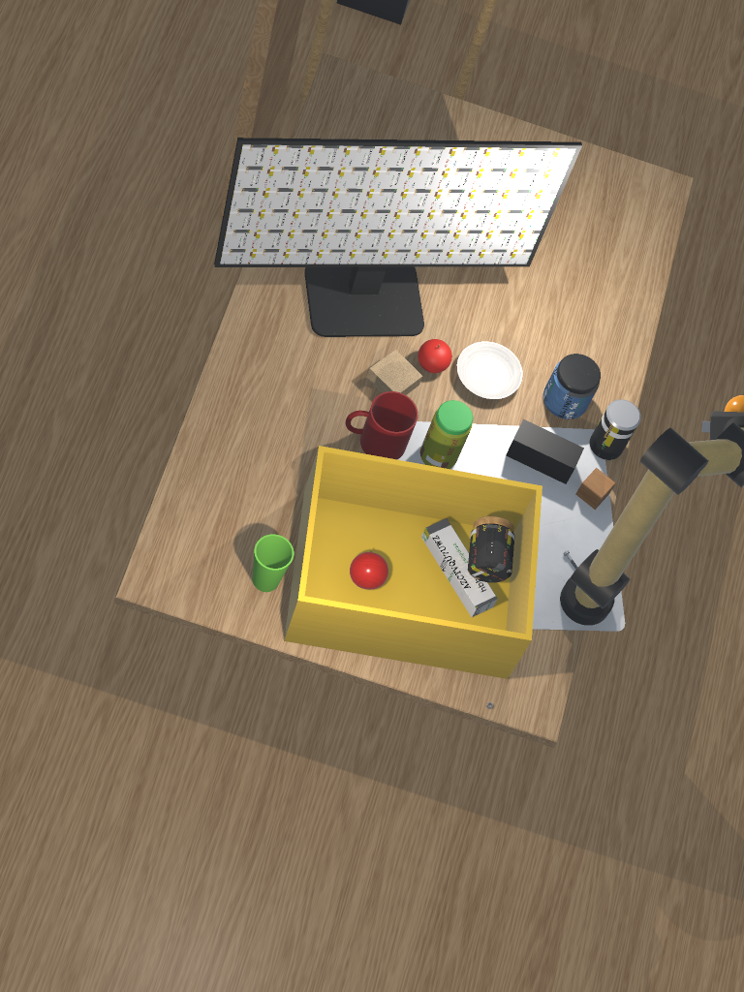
1. Judging from the image, how far is the can at (615, 429) from the jar at (491, 549)?
[A] 2.5 ft
[B] 1.2 ft
[B] 1.2 ft
2. Estimate the camera's range to the can at (615, 429).
[A] 11.7 ft
[B] 3.7 ft
[C] 6.6 ft
[D] 20.7 ft
[A] 11.7 ft
3. Determine the distance from the bowl at (489, 370) to the cup at (270, 561).
[A] 3.1 ft
[B] 2.0 ft
[C] 1.3 ft
[D] 4.7 ft
[B] 2.0 ft
4. depth of the point at (515, 154)
[A] 39.4 ft
[B] 5.8 ft
[C] 20.8 ft
[D] 11.0 ft
[D] 11.0 ft
5. From this vantage point, how far off is the jar at (491, 549)?
[A] 18.6 ft
[B] 11.1 ft
[C] 6.6 ft
[B] 11.1 ft
6. Is the gap between the camera and the cup at (270, 561) smaller than 7 ft?
[A] Yes
[B] No
[B] No
7. How far apart are the point at (284, 458) and the point at (477, 551) in real space, point to point?
[A] 0.8 ft
[B] 0.5 ft
[C] 1.3 ft
[D] 0.3 ft
[C] 1.3 ft
8. Could you estimate how far the bowl at (489, 370) is from the camera?
[A] 12.1 ft
[B] 25.3 ft
[A] 12.1 ft
